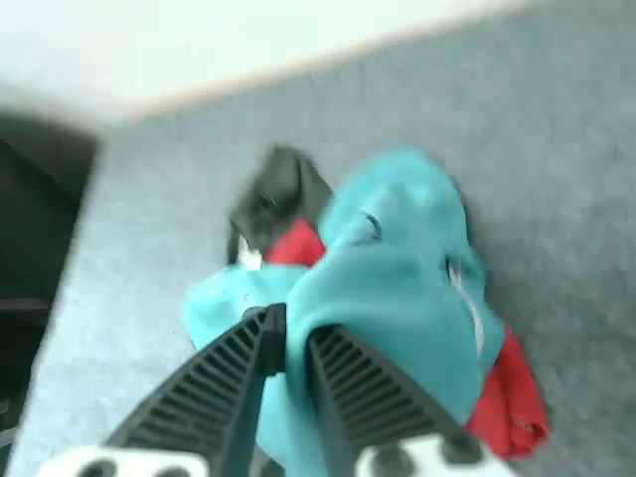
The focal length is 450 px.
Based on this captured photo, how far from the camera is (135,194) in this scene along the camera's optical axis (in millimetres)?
517

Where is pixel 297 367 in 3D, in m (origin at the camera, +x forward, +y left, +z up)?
(0.121, 0.005, -0.034)

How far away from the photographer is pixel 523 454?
26.7 centimetres

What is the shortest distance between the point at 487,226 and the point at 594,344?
10.6 centimetres

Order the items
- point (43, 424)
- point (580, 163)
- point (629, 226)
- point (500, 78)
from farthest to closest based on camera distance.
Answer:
point (43, 424), point (500, 78), point (580, 163), point (629, 226)

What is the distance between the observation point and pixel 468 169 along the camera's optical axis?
1.206ft

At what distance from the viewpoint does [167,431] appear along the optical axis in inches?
3.23

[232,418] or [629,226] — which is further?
[629,226]

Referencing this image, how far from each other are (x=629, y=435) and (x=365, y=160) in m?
0.277

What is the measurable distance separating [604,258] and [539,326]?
0.209ft

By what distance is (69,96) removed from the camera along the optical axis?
0.568m

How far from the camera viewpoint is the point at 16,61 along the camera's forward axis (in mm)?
518

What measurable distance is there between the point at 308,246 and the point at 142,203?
0.759 feet

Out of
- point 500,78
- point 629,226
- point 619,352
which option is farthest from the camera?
point 500,78

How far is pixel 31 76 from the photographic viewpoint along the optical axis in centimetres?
53.8

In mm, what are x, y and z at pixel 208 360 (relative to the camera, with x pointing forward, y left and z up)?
(104, 25, -28)

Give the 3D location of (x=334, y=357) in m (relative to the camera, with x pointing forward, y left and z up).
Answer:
(0.109, -0.004, -0.029)

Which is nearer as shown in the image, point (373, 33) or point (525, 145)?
point (525, 145)

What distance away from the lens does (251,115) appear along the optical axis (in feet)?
1.619

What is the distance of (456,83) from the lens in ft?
1.327

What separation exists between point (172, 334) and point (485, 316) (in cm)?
27.9

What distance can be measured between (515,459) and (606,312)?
0.110m

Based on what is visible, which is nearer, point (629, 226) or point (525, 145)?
point (629, 226)
